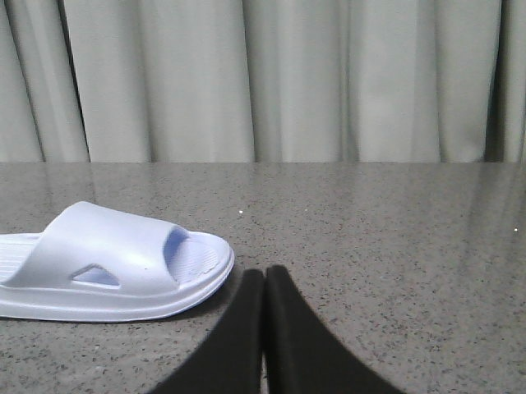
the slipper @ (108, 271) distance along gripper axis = 5.1in
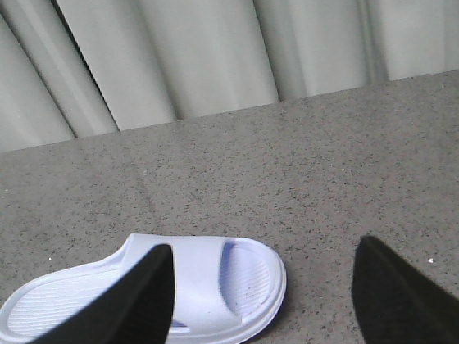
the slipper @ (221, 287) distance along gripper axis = 5.9in
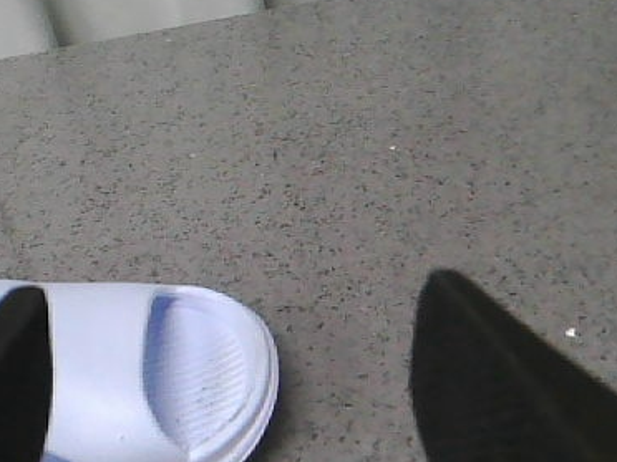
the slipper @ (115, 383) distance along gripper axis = 5.8in
